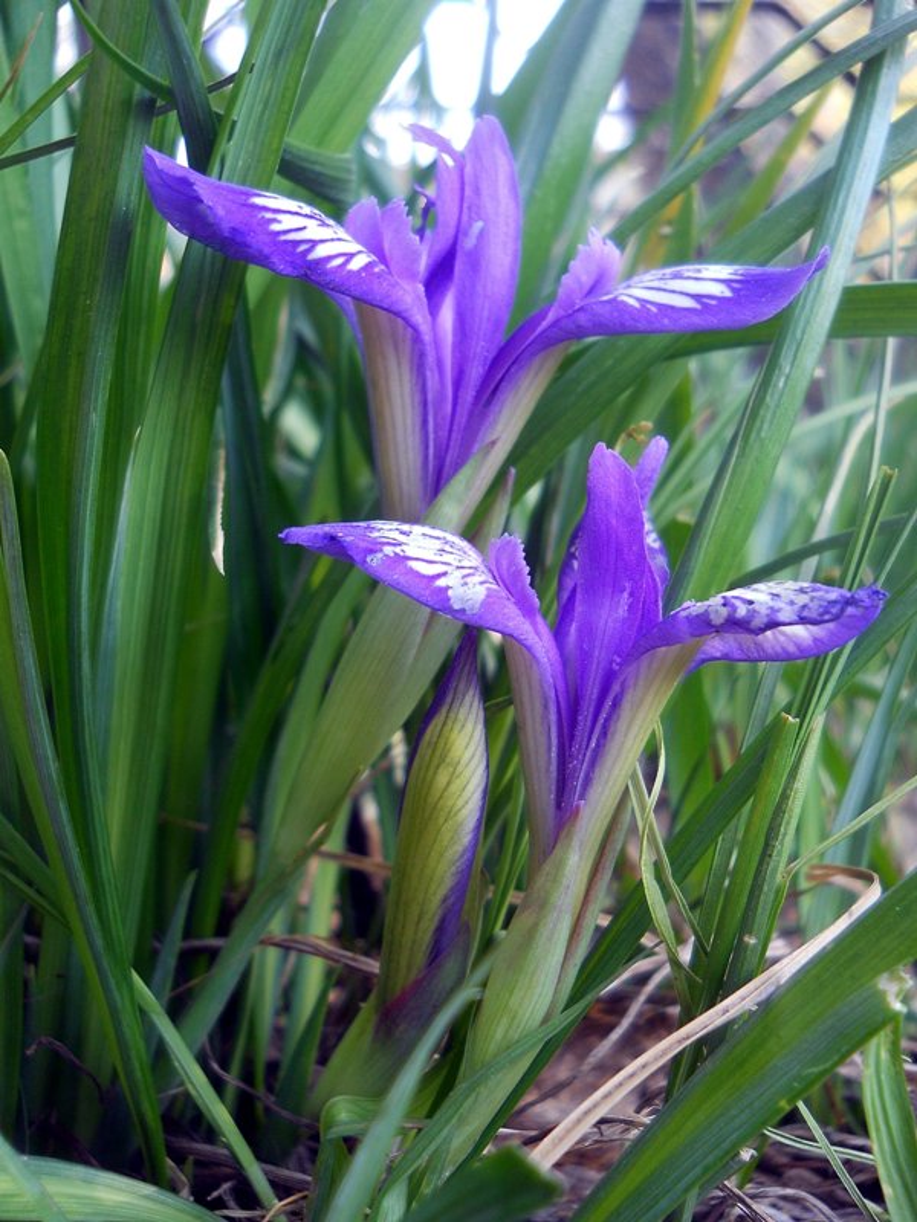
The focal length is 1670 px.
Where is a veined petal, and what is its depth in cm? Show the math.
Pixel: (602, 598)
Edges: (569, 808), (621, 457)
Apparent span = sqrt((621 - 569)^2 + (808 - 457)^2) = 355 px
Physical span ≈ 3.0 cm
Distance = focal length * physical span / apparent span = 1670 * 3.0 / 355 = 14.1 cm
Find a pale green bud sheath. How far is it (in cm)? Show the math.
Pixel: (422, 891)
Edges: (372, 1092), (473, 639)
Apparent span = sqrt((473 - 372)^2 + (1092 - 639)^2) = 464 px
Physical span ≈ 4.0 cm
Distance = focal length * physical span / apparent span = 1670 * 4.0 / 464 = 14.4 cm
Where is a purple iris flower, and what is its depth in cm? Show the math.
Pixel: (456, 301)
Edges: (153, 200), (777, 310)
Apparent span = sqrt((777 - 153)^2 + (310 - 200)^2) = 634 px
Physical span ≈ 5.8 cm
Distance = focal length * physical span / apparent span = 1670 * 5.8 / 634 = 15.3 cm
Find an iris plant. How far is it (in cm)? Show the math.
Pixel: (581, 695)
Edges: (459, 1154), (648, 445)
Apparent span = sqrt((648 - 459)^2 + (1154 - 445)^2) = 734 px
Physical span ≈ 6.1 cm
Distance = focal length * physical span / apparent span = 1670 * 6.1 / 734 = 13.9 cm
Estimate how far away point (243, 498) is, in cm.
18.3
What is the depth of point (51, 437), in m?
0.14
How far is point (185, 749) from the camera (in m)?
0.19
